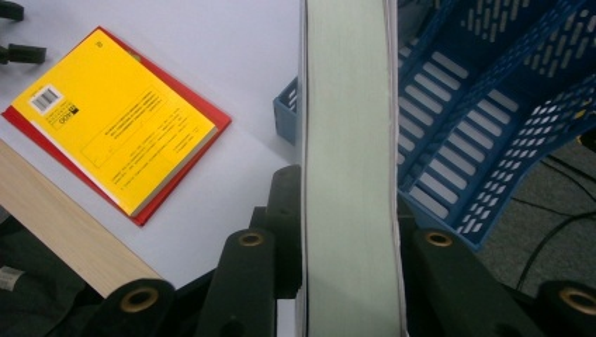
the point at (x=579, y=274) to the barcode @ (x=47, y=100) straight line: 1.444 metres.
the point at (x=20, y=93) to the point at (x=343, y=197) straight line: 0.530 metres.
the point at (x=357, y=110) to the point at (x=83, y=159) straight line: 0.398 metres.
